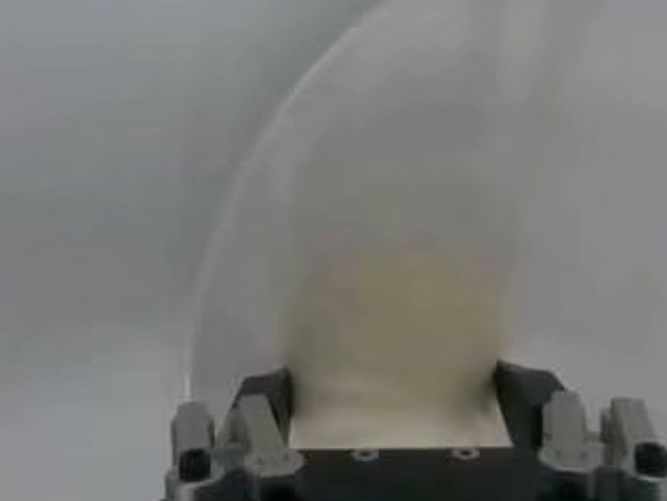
I need the actual distance from the spot at (24,373) to the spot at (211,396), not the on-screen one. (Unit: inches)
2.6

How far are the spot at (548,38) and the spot at (337,323) from each other in inches?
4.7

Depth reading at the spot at (337,323) in inches?
9.3

What's the z-distance of the spot at (548,38) from the camera in inches?
9.1

